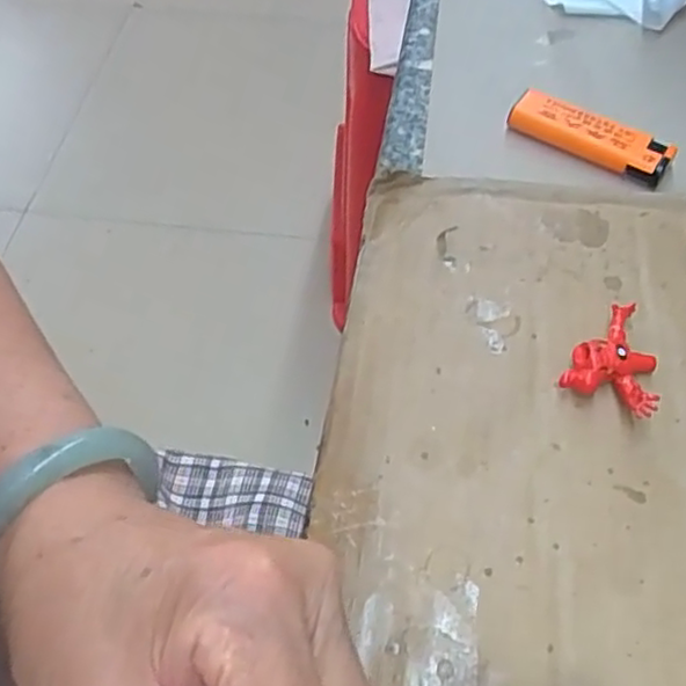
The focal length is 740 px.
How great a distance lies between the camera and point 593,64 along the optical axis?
1.334 feet

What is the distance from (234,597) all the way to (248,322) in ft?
3.92

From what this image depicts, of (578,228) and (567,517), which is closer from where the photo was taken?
(567,517)

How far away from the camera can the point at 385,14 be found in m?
0.84

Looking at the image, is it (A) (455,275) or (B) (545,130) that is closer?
(A) (455,275)

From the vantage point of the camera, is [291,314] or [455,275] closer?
[455,275]

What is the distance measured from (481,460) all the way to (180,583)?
13.5cm

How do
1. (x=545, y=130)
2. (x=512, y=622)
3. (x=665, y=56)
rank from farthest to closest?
(x=665, y=56), (x=545, y=130), (x=512, y=622)

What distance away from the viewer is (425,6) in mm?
431

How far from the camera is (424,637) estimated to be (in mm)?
242

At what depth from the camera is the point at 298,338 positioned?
1.32m

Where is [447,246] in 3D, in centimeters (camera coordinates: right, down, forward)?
(4.6, -4.2, 31.9)

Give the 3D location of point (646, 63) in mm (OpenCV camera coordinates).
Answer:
(173, -160, 412)

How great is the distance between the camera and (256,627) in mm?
163

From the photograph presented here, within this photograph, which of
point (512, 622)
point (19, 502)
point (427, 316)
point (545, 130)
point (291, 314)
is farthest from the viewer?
point (291, 314)

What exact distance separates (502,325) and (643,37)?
0.739ft

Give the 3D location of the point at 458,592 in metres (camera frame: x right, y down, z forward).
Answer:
(0.039, 0.083, 0.248)

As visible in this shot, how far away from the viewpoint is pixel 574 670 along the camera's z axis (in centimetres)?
23.4

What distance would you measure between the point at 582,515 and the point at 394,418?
0.08 metres

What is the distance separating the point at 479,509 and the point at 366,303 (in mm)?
99

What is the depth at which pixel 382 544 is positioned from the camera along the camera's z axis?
25.9cm

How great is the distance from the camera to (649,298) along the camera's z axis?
0.30 metres

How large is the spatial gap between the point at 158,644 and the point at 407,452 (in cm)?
12.5
